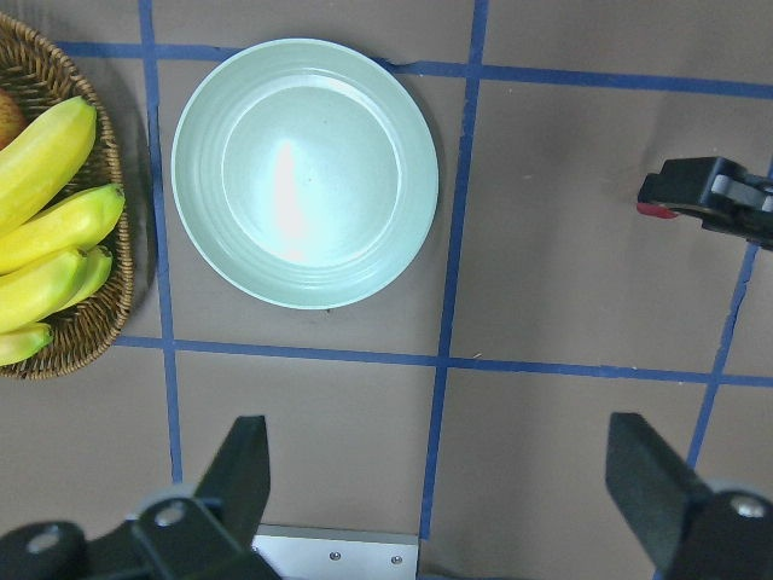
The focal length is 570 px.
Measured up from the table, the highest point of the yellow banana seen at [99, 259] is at 0.057 metres.
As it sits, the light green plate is 0.023 metres tall.
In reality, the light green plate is 0.195 metres wide.
